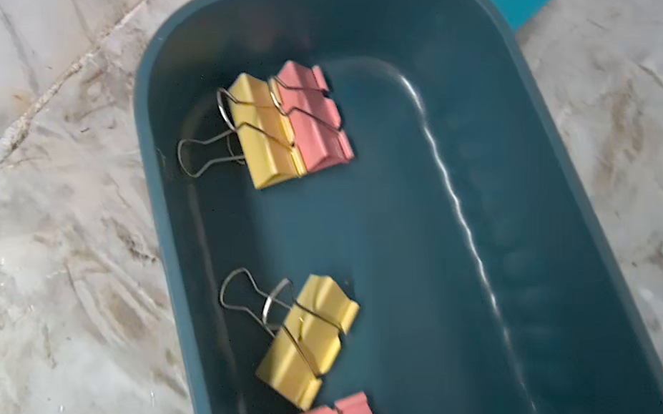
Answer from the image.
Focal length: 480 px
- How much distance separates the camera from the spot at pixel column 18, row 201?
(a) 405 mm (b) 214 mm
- b
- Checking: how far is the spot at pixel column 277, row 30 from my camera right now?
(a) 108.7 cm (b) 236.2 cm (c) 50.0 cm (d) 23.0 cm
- d
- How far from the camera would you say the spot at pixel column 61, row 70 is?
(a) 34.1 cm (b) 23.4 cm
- b
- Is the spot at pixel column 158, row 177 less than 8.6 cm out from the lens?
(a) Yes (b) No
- b
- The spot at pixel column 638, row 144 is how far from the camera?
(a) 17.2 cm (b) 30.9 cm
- b
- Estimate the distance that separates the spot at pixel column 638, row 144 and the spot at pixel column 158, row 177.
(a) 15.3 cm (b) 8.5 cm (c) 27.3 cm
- c
